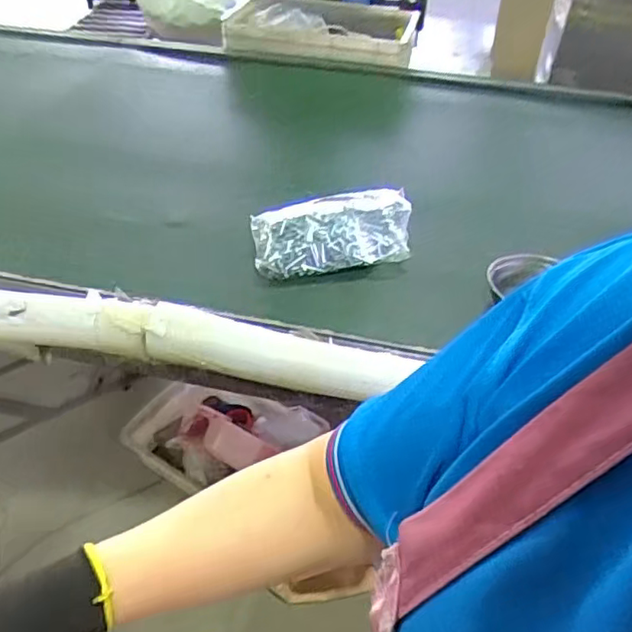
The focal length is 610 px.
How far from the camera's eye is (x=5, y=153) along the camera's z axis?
1435 mm

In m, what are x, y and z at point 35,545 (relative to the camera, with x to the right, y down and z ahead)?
(-0.727, 0.594, 1.574)

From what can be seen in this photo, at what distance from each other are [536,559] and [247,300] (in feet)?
2.497

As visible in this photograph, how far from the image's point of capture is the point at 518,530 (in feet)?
0.727

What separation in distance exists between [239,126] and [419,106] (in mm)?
470

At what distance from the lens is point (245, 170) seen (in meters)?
1.478

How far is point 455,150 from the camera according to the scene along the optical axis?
1509 millimetres

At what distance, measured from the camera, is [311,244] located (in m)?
0.987

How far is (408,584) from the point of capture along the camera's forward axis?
245 millimetres

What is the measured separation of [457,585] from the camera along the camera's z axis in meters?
0.227

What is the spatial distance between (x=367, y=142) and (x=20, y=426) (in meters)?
1.325

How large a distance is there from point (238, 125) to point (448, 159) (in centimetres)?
51.3

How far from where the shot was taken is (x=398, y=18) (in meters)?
2.095

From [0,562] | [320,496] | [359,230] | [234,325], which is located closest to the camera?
[320,496]

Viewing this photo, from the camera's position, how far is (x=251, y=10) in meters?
1.948

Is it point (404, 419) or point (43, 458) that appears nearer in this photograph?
point (404, 419)

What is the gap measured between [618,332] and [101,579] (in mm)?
303

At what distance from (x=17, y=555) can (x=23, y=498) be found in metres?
0.200

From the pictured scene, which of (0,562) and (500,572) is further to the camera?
(0,562)

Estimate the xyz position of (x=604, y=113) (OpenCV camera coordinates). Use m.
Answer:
(0.674, -0.474, 1.412)

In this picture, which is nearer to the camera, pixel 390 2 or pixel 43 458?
pixel 43 458

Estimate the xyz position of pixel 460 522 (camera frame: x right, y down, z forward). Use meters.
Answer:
(0.057, 0.081, 0.239)

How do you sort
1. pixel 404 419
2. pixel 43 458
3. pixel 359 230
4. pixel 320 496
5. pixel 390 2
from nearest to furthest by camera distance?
1. pixel 404 419
2. pixel 320 496
3. pixel 359 230
4. pixel 43 458
5. pixel 390 2
